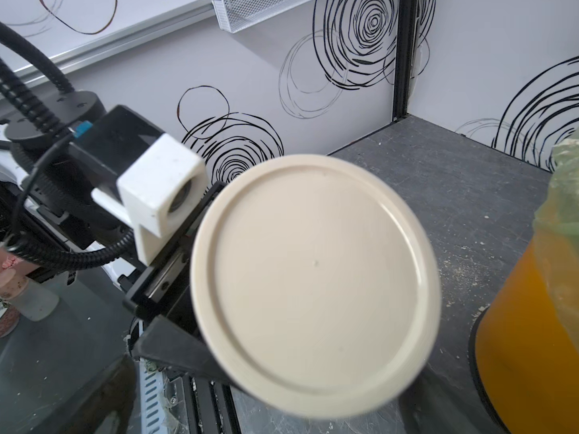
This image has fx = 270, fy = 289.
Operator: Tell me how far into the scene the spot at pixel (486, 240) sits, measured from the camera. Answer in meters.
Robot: 0.50 meters
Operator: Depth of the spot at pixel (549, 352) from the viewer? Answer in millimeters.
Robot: 237 millimeters
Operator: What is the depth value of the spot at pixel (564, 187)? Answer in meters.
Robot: 0.21 meters
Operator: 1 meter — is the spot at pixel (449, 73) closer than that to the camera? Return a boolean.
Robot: true
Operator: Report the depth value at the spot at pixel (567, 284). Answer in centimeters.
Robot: 20 centimeters
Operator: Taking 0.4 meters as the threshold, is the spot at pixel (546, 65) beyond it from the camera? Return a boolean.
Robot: true
